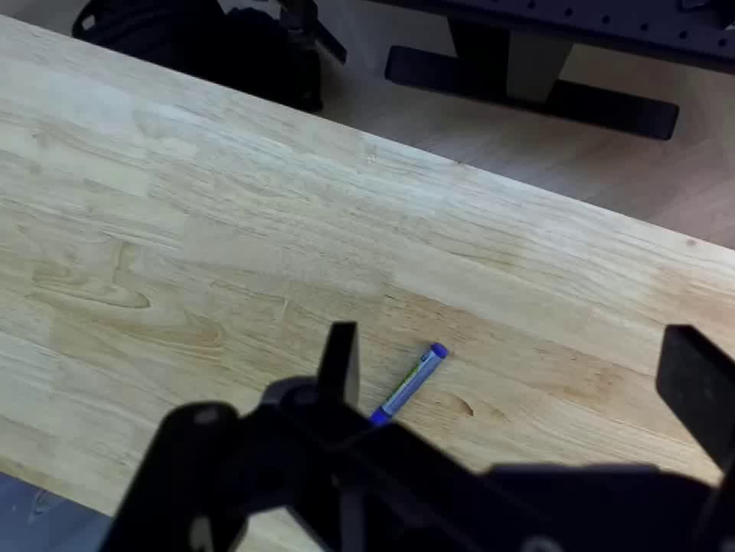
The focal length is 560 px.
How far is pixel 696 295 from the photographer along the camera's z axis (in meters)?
0.514

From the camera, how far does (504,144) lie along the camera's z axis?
4.617 ft

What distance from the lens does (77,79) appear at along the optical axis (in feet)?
2.050

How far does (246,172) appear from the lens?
59.6 cm

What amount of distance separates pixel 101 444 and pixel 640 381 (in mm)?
599

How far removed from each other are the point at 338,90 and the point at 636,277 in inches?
44.41

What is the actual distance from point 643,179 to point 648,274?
0.949 metres

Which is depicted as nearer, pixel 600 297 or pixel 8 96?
pixel 600 297

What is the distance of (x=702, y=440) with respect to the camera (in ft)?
0.431

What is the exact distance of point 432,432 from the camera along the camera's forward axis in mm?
587

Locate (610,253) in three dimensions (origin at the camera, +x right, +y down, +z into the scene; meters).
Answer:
(0.234, -0.022, 0.527)

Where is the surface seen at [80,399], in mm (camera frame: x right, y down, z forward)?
(-330, 143, 673)

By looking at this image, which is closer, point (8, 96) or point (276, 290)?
point (276, 290)

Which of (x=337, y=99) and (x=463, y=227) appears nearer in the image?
(x=463, y=227)

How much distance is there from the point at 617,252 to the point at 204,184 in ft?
1.398

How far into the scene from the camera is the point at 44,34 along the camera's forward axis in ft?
2.058

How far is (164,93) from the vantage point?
0.605 m
